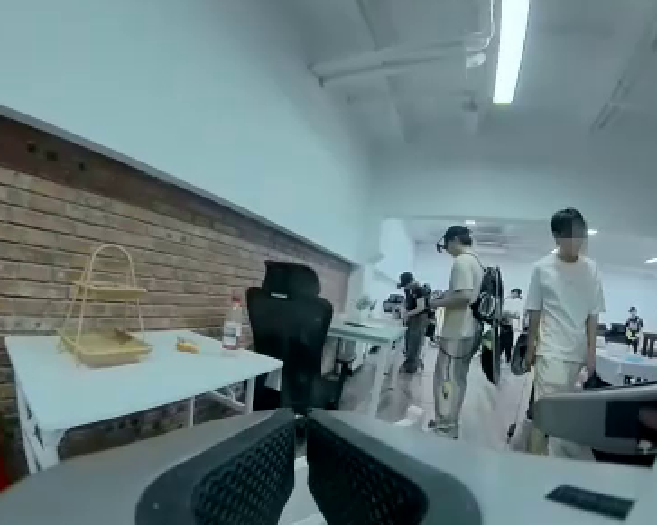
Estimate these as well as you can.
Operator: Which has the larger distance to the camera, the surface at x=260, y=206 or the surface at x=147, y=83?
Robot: the surface at x=260, y=206
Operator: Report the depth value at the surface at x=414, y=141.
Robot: about 3.38 m
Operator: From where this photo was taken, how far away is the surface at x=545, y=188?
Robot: about 2.73 m
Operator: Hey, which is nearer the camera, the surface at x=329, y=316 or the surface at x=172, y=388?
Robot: the surface at x=172, y=388
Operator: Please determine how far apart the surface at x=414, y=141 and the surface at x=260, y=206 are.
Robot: about 2.69 m
